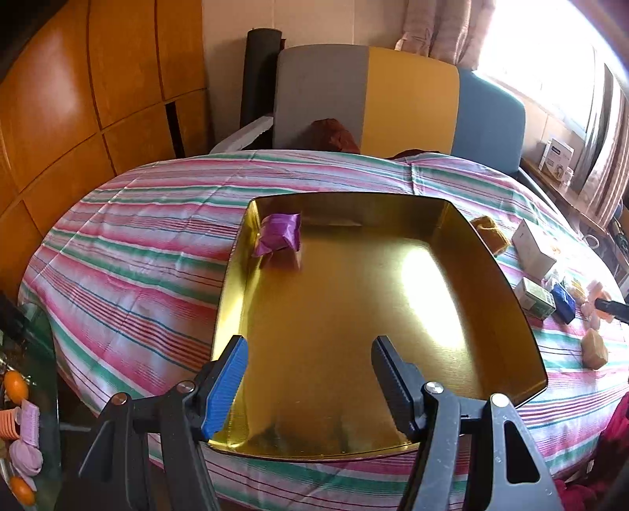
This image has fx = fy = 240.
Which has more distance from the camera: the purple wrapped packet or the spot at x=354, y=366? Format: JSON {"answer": "purple wrapped packet"}
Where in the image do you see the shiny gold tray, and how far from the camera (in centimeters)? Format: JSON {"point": [236, 271], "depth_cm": 23.1}
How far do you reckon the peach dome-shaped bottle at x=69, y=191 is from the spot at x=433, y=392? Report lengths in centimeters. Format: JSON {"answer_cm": null}
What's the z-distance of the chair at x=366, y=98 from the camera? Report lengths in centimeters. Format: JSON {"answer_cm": 75.7}
